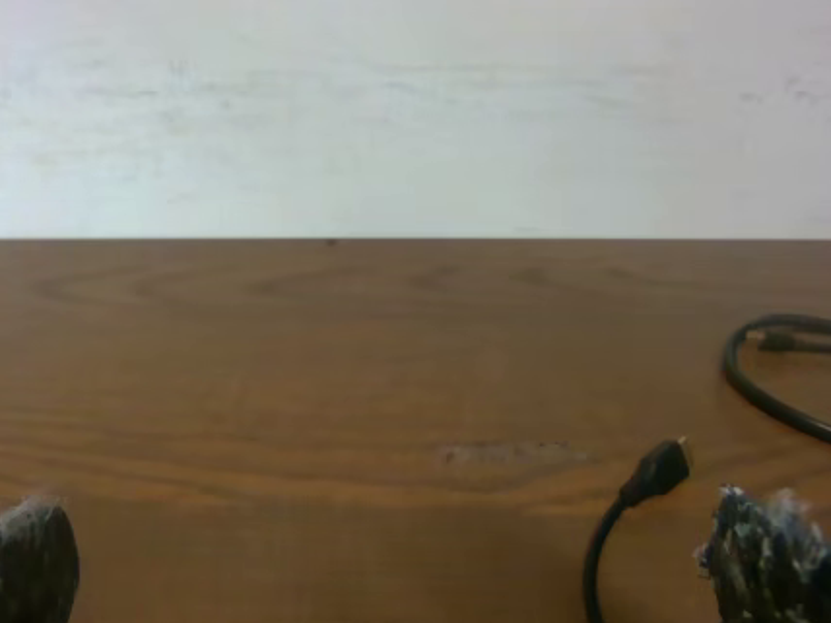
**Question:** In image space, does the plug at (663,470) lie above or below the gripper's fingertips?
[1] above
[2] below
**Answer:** [1]

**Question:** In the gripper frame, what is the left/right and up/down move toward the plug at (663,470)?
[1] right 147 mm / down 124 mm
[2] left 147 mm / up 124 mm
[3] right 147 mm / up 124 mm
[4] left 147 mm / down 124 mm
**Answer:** [1]

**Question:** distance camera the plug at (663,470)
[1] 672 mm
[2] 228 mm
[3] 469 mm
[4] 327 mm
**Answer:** [4]

